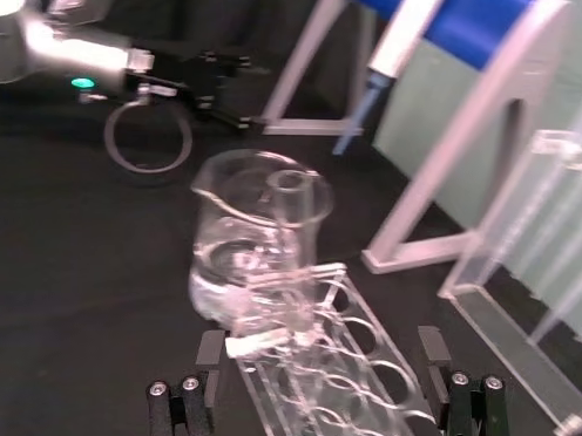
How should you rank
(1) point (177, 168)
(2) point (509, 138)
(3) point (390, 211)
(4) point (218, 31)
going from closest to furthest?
(2) point (509, 138), (1) point (177, 168), (3) point (390, 211), (4) point (218, 31)

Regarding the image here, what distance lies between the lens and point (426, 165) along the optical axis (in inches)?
16.71

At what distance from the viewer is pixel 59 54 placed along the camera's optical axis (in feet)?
1.341

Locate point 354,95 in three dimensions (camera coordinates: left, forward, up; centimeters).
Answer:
(-9.6, 68.8, 18.5)

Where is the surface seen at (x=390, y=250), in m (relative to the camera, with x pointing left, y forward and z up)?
(-0.098, 0.460, -0.032)

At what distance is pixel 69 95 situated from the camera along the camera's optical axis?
1.963ft

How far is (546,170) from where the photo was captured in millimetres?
373

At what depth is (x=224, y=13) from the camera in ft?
2.838

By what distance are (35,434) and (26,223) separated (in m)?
0.197

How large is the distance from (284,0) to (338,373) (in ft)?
2.482

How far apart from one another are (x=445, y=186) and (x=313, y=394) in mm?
742

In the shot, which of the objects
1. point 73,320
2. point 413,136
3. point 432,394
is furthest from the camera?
point 413,136

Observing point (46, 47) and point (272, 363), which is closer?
point (272, 363)

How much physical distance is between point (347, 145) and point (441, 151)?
0.285m

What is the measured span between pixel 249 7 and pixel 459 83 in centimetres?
43.6

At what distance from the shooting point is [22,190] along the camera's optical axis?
0.440 metres

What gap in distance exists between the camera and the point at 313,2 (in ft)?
2.938

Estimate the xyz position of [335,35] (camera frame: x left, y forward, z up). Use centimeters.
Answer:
(-9.1, 93.6, 37.6)

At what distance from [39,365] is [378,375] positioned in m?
0.250

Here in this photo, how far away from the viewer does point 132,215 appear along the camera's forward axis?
17.75 inches

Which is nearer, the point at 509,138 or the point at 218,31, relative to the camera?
the point at 509,138

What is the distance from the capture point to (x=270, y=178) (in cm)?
37.0
